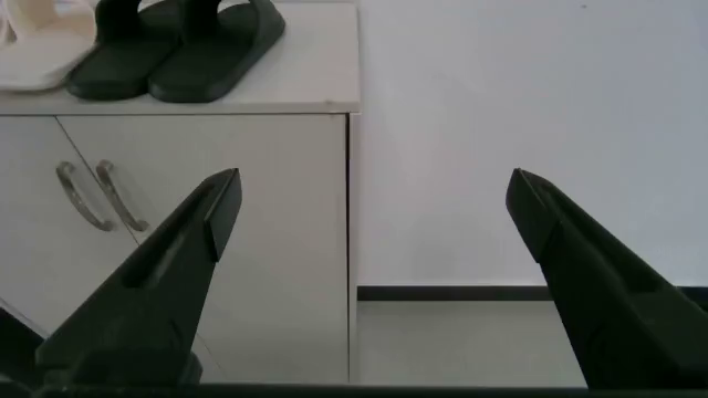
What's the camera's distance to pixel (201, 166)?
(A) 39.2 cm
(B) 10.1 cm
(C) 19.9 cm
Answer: A
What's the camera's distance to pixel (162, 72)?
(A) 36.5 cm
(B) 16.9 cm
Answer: A
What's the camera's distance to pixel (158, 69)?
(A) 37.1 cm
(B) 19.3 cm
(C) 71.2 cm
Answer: A
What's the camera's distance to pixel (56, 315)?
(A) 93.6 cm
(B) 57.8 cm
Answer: B
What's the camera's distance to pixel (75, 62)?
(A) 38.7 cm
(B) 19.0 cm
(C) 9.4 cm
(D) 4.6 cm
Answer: A
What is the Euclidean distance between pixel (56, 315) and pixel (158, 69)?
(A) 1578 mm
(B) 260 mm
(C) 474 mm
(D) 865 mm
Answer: C
